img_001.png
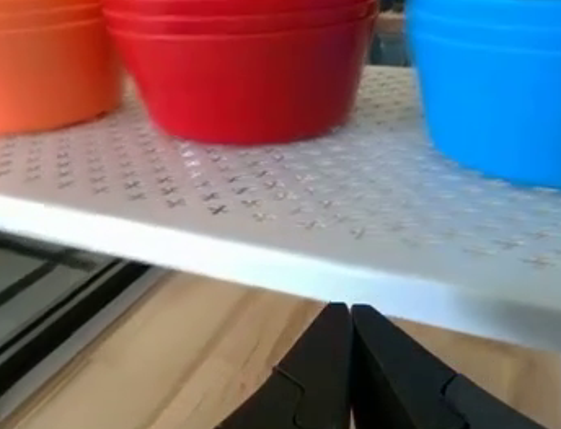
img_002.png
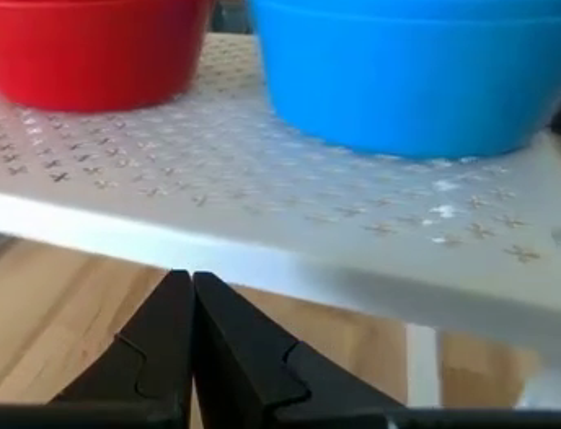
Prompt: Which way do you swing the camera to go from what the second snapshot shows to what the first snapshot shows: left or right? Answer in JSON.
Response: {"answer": "left"}

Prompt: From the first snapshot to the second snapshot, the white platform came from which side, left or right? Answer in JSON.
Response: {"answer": "right"}

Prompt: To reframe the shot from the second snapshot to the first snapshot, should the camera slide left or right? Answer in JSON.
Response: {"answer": "left"}

